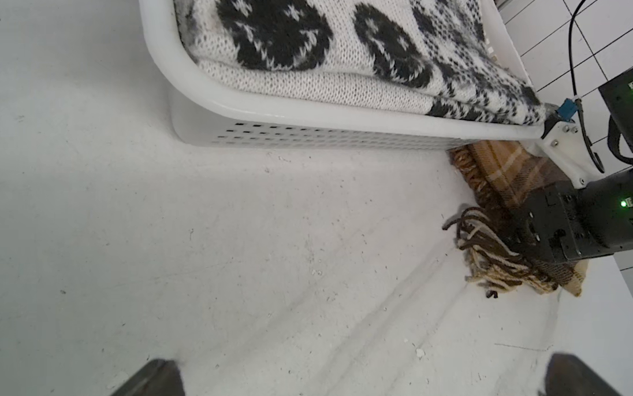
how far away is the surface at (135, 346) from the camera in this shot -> 21.6 centimeters
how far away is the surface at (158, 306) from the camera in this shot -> 22.8 centimeters
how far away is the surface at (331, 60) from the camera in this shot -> 19.9 centimeters
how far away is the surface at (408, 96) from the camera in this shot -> 25.0 centimeters
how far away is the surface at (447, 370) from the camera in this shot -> 33.2 centimeters
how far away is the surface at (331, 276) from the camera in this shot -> 29.9 centimeters
